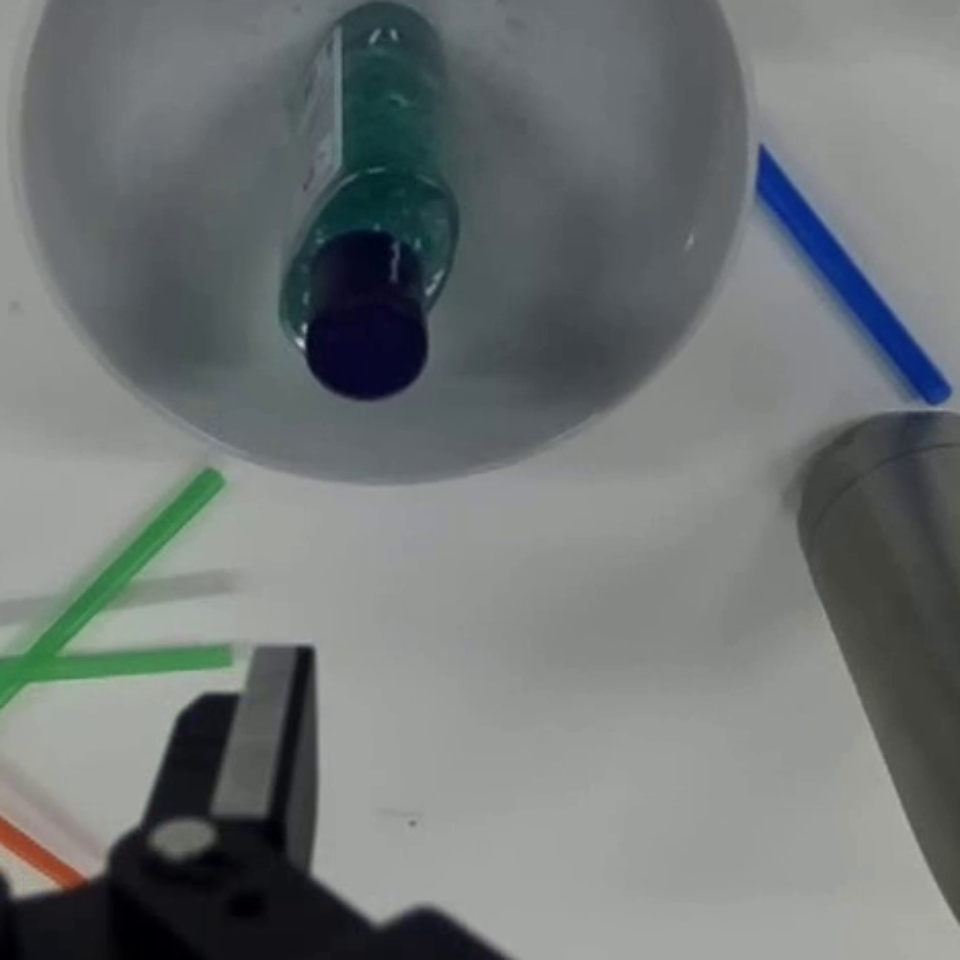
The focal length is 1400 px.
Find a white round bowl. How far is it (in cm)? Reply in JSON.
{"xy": [589, 187], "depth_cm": 35.2}
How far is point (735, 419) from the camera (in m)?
0.432
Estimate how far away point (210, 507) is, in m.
0.447
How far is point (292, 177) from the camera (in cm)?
36.6
